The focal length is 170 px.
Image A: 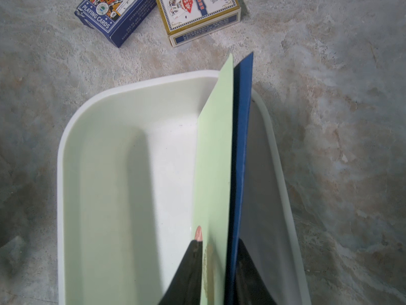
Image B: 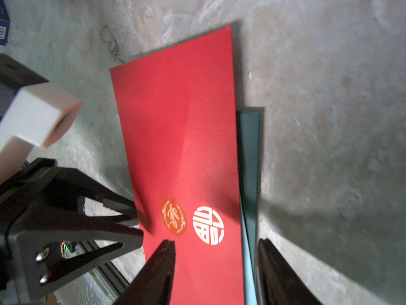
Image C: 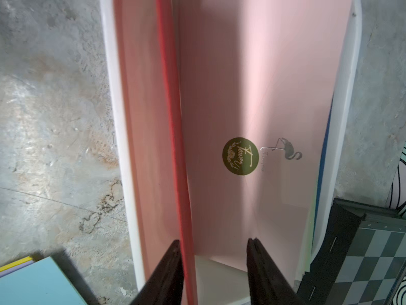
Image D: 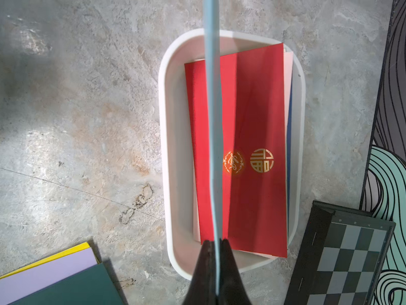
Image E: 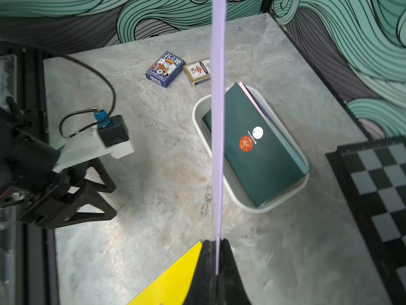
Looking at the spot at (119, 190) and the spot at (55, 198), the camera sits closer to the spot at (55, 198).
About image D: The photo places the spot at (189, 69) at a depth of 19.8 centimeters.
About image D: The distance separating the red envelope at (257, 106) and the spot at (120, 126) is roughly 15.9 centimeters.
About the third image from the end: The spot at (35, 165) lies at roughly 14.7 centimeters from the camera.
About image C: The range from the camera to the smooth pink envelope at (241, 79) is 12.1 centimeters.
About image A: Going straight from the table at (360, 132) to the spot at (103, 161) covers 27.0 centimeters.
